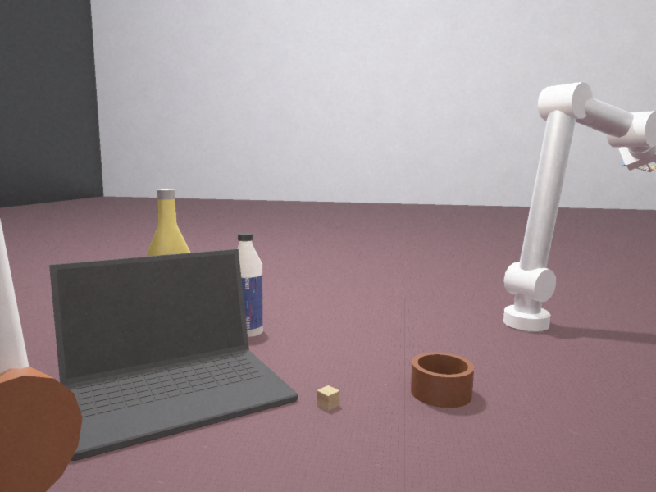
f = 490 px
Input: Which of the two, the cube at pixel x=328, y=398 or pixel x=252, y=225, is further from the camera? Use a full sentence.
Output: Given the cube at pixel x=328, y=398 and pixel x=252, y=225, the farther one from the lens is pixel x=252, y=225.
Input: If I drew a straight line from the cube at pixel x=328, y=398 to the laptop at pixel x=157, y=347, how long would it be, in centimeters? Use a full sentence.
Output: The laptop at pixel x=157, y=347 lies at a distance from the cube at pixel x=328, y=398 of about 31.5cm.
Input: distance camera the laptop at pixel x=157, y=347
(Unit: centimeters) Use a full sentence.
Output: In camera coordinates, the laptop at pixel x=157, y=347 has a depth of 81.5cm.
Input: Along the viewing direction, how far away is pixel x=56, y=464, in centimeters? Use a full sentence.
Output: Relative to the camera, pixel x=56, y=464 sits at a depth of 35.6cm.
Input: Please tell me the depth of pixel x=314, y=421 as seen from the camera. (Unit: centimeters) Tell me briefly.
Output: The camera sees pixel x=314, y=421 at a depth of 67.3cm.
Input: I need to know which of pixel x=88, y=424 and pixel x=247, y=355 is farther from the camera. Use a full sentence.
Output: When pixel x=88, y=424 and pixel x=247, y=355 are compared by camera distance, the farther is pixel x=247, y=355.
